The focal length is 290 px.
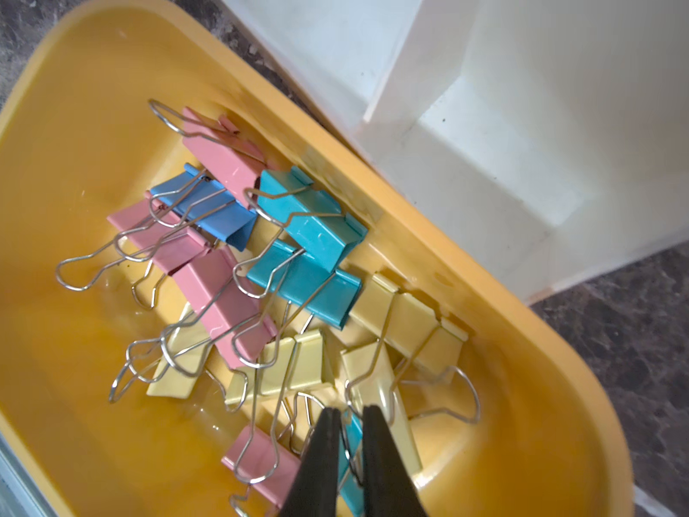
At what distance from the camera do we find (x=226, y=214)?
148mm

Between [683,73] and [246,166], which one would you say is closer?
[683,73]

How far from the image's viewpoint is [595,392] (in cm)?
7.2

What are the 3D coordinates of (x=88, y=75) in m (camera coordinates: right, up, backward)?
(-0.104, 0.069, -0.118)

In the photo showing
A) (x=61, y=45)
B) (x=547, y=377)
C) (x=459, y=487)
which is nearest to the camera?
(x=547, y=377)

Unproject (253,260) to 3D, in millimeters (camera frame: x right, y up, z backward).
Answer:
(-43, -1, -137)

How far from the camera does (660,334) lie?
124mm

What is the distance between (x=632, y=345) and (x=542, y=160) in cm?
8.5

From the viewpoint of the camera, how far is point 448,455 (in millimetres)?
140

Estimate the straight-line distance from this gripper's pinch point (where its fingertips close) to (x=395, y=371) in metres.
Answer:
0.046

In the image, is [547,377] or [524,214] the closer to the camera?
[547,377]

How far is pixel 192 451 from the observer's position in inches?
5.83

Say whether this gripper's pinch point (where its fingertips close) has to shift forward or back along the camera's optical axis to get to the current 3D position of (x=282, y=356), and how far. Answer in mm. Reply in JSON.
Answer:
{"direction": "forward", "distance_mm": 49}

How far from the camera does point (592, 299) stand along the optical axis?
0.129m

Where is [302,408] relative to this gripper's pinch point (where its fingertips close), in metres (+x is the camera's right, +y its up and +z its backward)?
(-0.023, -0.023, -0.057)

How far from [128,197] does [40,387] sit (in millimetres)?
93

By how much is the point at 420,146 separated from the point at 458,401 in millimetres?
117

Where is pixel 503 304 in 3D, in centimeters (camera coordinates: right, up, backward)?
(4.2, -1.2, -7.7)

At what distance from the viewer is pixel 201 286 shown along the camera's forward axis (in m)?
0.125

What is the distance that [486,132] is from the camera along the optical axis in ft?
0.445

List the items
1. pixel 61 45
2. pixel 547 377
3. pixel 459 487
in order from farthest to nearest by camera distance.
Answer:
pixel 459 487 > pixel 61 45 > pixel 547 377

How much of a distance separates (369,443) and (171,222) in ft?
0.446

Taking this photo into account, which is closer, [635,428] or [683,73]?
[683,73]

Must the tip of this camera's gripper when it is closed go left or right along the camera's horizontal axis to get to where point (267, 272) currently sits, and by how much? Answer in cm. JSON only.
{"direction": "left", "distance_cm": 3.8}

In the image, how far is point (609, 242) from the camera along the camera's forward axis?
0.282ft

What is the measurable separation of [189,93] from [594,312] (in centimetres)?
21.5
